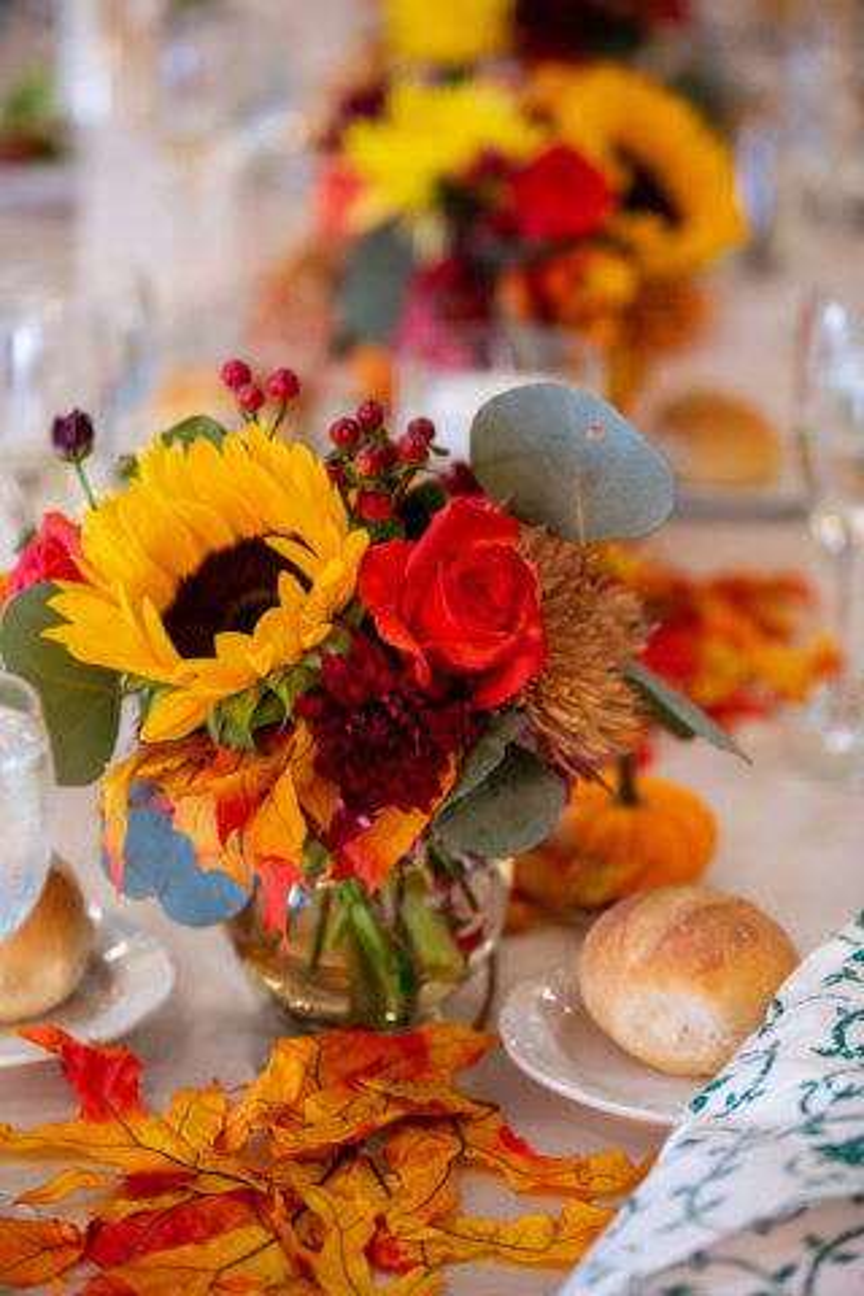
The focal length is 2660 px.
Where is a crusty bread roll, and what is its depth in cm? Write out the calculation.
Location: (684, 976)
Edges: (584, 994), (795, 951)
Size in the image = √((795 − 584)² + (994 − 951)²) = 215 px
True size ≈ 8.4 cm
Depth = focal length × true size ÷ size in the image = 2660 × 8.4 ÷ 215 = 103.9 cm
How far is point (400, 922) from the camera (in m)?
1.07
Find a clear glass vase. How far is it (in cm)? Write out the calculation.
Location: (379, 940)
Edges: (255, 976), (506, 905)
Size in the image = √((506 − 255)² + (976 − 905)²) = 261 px
True size ≈ 10.6 cm
Depth = focal length × true size ÷ size in the image = 2660 × 10.6 ÷ 261 = 108.0 cm
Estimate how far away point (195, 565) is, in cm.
101.2
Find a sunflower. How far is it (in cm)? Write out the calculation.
Location: (211, 573)
Edges: (98, 665), (325, 473)
Size in the image = √((325 − 98)² + (665 − 473)²) = 297 px
True size ≈ 11.1 cm
Depth = focal length × true size ÷ size in the image = 2660 × 11.1 ÷ 297 = 99.4 cm
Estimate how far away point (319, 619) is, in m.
0.98
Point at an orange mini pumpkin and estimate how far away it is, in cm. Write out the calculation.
Location: (619, 843)
Edges: (517, 878), (711, 814)
Size in the image = √((711 − 517)² + (878 − 814)²) = 204 px
True size ≈ 9.4 cm
Depth = focal length × true size ÷ size in the image = 2660 × 9.4 ÷ 204 = 122.6 cm
